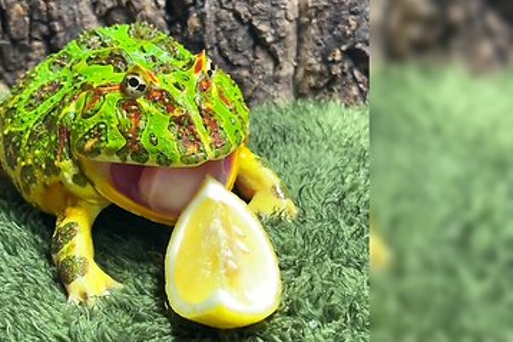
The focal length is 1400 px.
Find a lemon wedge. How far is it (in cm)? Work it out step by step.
Position in the image: (221, 262)
Edges: (205, 179), (235, 326)
Span in pixels = √((235 - 205)² + (326 - 179)²) = 150 px
Actual span ≈ 6.0 cm
Distance from the camera = focal length · actual span / span in pixels = 1400 · 6.0 / 150 = 56.0 cm
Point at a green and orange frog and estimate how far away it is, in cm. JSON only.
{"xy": [122, 140], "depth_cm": 55.1}
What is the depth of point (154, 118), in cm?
54.9
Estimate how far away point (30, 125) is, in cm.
58.0
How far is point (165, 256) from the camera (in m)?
0.56
